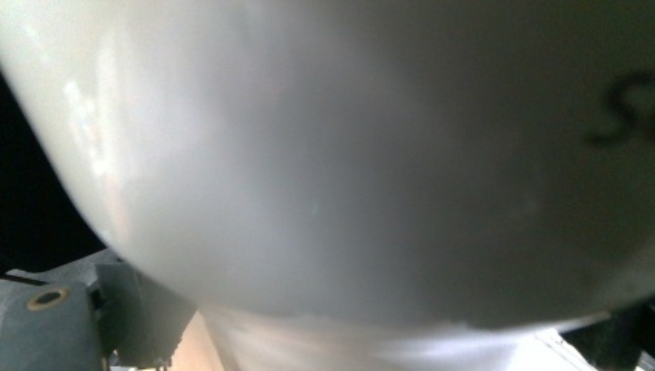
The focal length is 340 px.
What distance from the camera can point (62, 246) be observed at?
4.201 feet
